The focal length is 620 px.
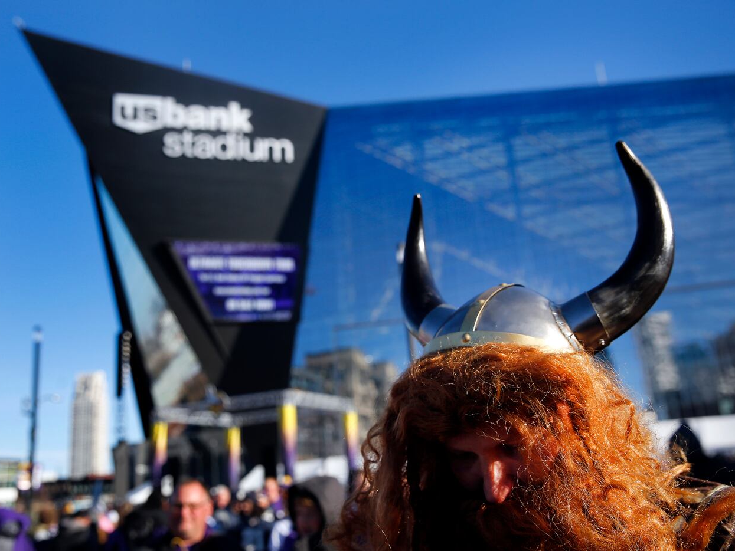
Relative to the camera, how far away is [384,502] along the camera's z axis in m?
1.20

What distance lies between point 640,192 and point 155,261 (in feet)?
90.0

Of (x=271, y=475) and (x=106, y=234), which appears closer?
(x=271, y=475)

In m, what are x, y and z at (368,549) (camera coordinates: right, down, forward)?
(0.00, 0.56, 1.26)

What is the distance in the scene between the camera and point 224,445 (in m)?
31.4

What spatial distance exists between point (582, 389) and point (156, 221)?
91.9ft

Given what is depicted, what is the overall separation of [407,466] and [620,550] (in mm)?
432

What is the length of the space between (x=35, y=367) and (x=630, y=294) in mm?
20467

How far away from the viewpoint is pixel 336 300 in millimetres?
34976

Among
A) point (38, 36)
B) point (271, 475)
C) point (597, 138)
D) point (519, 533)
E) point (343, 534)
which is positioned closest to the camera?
point (519, 533)

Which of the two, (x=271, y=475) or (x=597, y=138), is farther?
(x=597, y=138)

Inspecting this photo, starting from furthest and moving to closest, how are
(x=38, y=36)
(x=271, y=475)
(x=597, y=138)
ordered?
1. (x=597, y=138)
2. (x=38, y=36)
3. (x=271, y=475)

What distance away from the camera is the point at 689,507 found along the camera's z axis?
3.55 ft

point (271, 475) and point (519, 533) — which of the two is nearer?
point (519, 533)

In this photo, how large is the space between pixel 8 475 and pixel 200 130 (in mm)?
29710

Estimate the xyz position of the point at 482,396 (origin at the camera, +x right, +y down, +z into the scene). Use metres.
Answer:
(0.20, 0.22, 1.10)

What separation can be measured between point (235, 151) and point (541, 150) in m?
17.4

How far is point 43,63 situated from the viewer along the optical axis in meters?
25.1

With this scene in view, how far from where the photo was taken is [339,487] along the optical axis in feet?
13.6

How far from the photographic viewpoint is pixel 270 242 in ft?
93.9

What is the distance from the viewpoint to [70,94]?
84.5 ft

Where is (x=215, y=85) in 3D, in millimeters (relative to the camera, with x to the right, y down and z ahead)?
(-6945, -8691, 28366)

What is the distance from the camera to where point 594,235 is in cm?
3548
